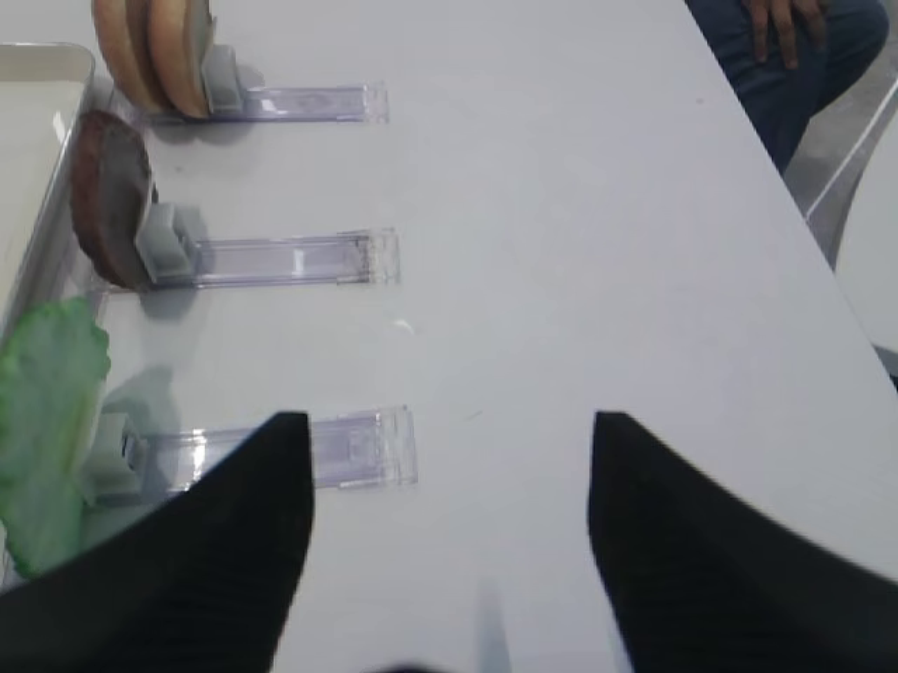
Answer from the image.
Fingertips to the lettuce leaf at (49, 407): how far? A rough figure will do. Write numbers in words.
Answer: Twenty-one centimetres
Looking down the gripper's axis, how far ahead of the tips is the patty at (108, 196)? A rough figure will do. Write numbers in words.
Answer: Twenty-two centimetres
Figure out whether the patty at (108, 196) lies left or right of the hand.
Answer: Left
